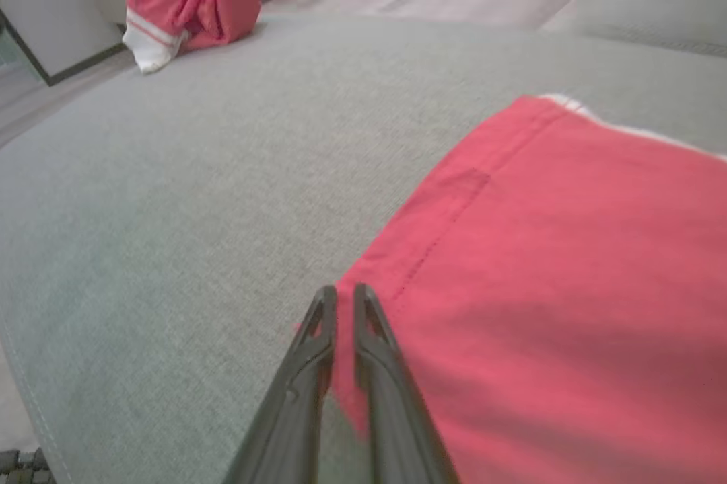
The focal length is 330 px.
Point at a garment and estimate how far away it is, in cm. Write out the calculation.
Position in the image: (174, 25)
Edges: (124, 36), (241, 36)
Size in the image = 241 − 124 = 117 px
Physical size ≈ 13.2 cm
Distance from the camera = focal length × physical size / size in the image = 330 × 13.2 / 117 = 37.2 cm
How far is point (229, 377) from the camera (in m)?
0.134
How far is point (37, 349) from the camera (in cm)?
17.7
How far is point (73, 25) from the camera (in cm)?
152.6
